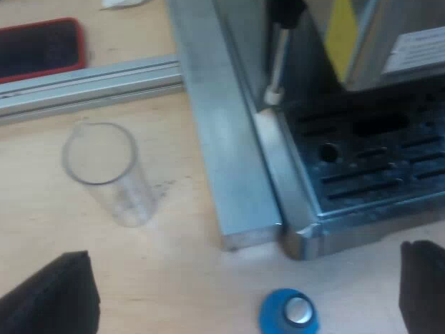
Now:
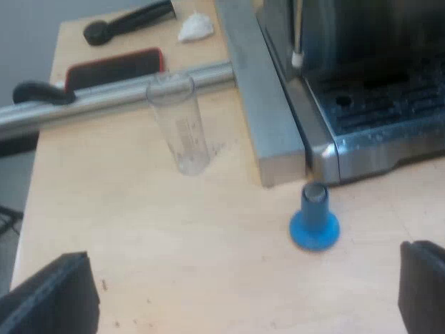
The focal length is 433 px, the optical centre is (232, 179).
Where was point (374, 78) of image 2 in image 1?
[367, 119]
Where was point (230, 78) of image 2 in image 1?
[176, 82]
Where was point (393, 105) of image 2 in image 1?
[390, 166]
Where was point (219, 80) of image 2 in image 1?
[163, 82]
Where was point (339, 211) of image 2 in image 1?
[317, 292]
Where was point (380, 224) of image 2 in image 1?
[363, 312]
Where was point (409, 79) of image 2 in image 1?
[409, 125]
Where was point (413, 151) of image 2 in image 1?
[407, 224]
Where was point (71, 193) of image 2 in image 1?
out of view
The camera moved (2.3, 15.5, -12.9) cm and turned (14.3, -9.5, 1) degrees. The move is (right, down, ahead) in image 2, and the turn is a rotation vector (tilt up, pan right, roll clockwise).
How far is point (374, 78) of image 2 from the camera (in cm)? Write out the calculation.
In image 1: (367, 119)
Lens distortion: small
Without the rotation = (367, 119) rotated by (-14.3, 9.5, -1) degrees = (450, 224)
Disparity in y = 224 − 78 = 146 px
Pixels from centre = 224 − 179 = 45 px
Depth = (focal length × move down − pixels from centre × move ahead) ÷ disparity = (433 × 15.5 − 45 × (-12.9)) ÷ 146 = (6711.5 − (-580.5)) ÷ 146 = 7292 ÷ 146 = 49.9 cm
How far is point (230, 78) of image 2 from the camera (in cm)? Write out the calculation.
In image 1: (176, 82)
Lens distortion: small
Without the rotation = (176, 82) rotated by (-14.3, 9.5, -1) degrees = (248, 193)
Disparity in y = 193 − 78 = 115 px
Pixels from centre = 193 − 179 = 14 px
Depth = (focal length × move down − pixels from centre × move ahead) ÷ disparity = (433 × 15.5 − 14 × (-12.9)) ÷ 115 = (6711.5 − (-180.6)) ÷ 115 = 6892.1 ÷ 115 = 59.9 cm
